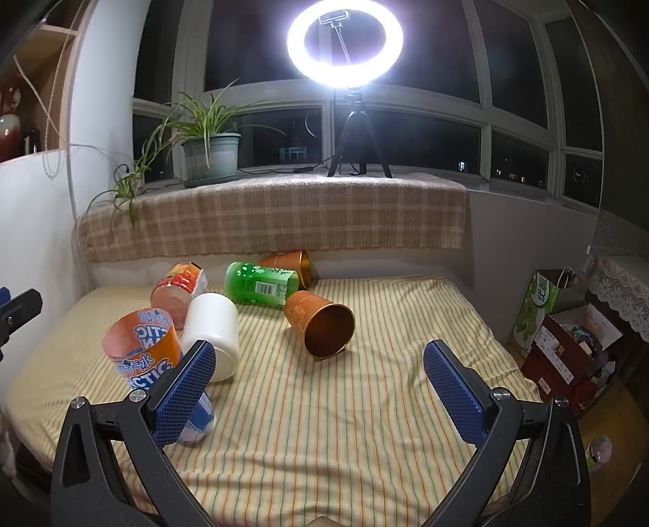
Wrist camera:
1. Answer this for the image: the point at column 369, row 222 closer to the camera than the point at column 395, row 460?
no
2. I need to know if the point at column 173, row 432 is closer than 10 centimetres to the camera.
yes
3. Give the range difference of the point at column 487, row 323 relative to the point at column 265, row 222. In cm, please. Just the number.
13.9
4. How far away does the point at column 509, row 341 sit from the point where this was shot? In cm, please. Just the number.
60.9
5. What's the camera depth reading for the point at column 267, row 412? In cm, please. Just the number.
22.4
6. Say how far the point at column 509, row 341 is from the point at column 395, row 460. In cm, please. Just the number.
70.3
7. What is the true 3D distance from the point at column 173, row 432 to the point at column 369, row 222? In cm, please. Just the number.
43.9
